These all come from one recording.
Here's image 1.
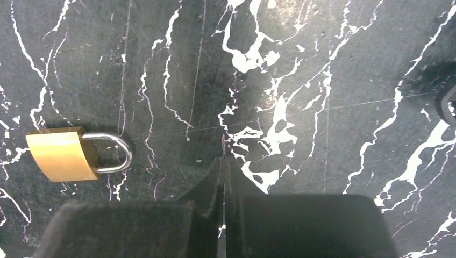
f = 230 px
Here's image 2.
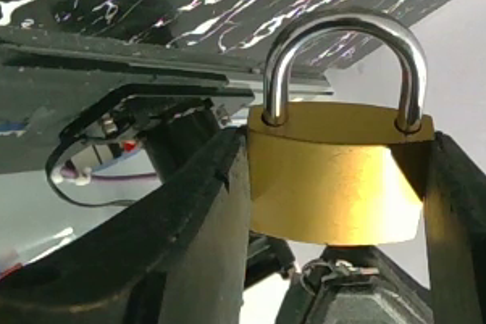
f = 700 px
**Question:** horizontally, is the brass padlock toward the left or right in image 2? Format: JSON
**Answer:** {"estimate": "right"}

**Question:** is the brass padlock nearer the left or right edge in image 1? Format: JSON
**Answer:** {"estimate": "left"}

